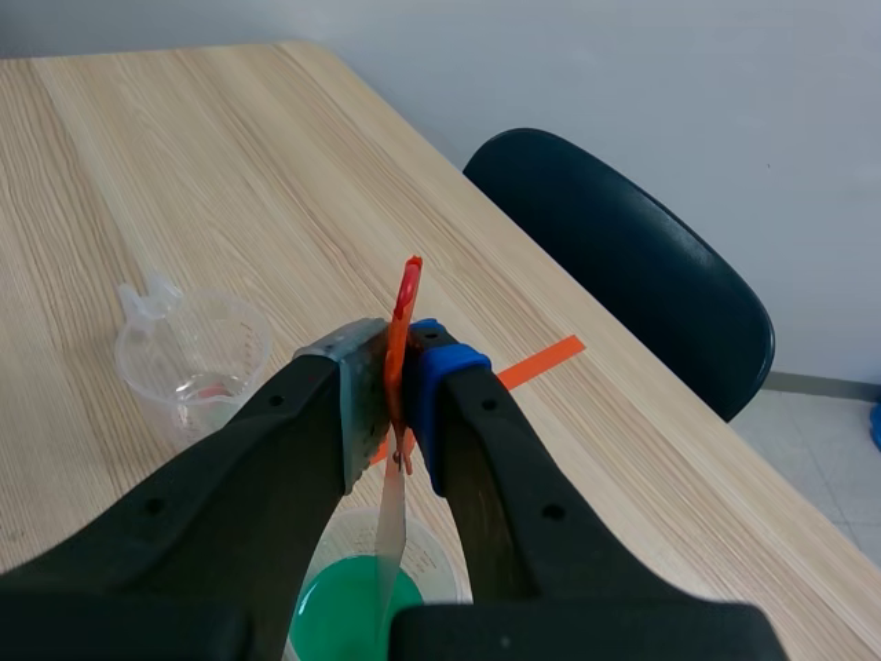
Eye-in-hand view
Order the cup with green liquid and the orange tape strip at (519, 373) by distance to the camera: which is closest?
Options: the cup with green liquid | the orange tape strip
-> the cup with green liquid
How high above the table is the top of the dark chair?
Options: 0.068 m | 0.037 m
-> 0.068 m
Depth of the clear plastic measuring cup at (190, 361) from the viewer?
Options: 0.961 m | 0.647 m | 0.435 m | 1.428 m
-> 0.435 m
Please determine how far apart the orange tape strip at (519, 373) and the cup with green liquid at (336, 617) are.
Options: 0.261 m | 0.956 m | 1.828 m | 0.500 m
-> 0.261 m
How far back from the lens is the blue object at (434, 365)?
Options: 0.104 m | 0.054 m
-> 0.104 m
